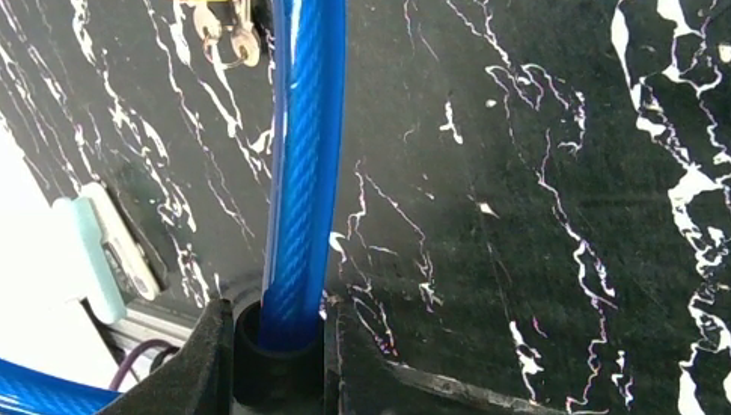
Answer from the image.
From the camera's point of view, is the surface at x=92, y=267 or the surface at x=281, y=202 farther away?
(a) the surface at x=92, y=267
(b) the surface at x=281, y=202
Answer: a
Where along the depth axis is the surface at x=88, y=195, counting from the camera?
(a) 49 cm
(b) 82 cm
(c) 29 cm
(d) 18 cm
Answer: a
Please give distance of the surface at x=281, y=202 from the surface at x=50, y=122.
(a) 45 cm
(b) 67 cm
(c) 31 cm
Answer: a
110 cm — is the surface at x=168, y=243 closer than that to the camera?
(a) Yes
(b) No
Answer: a
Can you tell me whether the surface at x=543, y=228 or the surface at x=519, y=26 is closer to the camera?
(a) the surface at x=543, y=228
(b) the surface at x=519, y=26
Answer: b
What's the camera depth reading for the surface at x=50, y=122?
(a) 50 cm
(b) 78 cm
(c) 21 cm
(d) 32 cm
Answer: a
